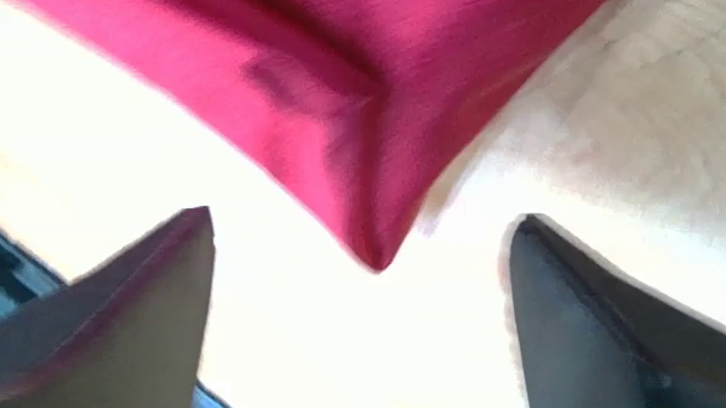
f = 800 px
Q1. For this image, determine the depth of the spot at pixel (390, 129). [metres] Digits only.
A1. 0.178

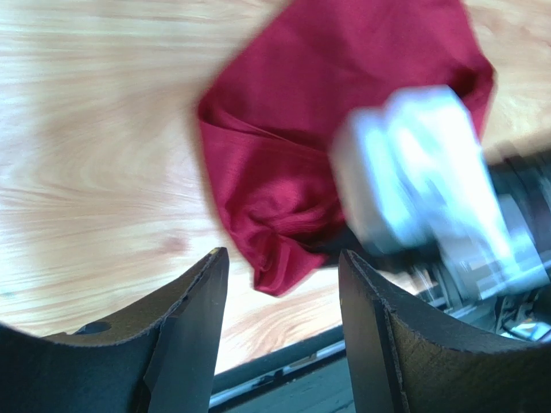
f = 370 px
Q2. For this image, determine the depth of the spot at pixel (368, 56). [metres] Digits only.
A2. 0.266

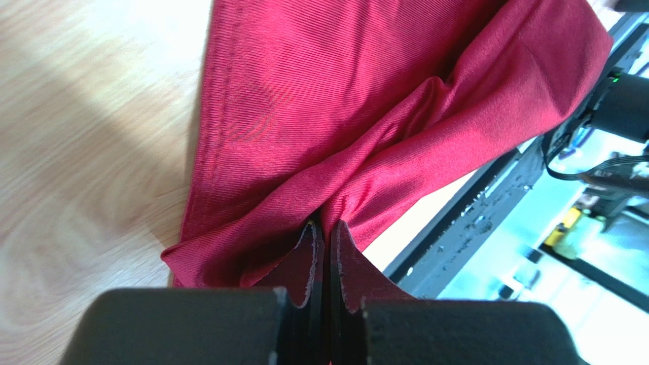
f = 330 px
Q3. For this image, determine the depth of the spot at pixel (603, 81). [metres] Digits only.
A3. 0.347

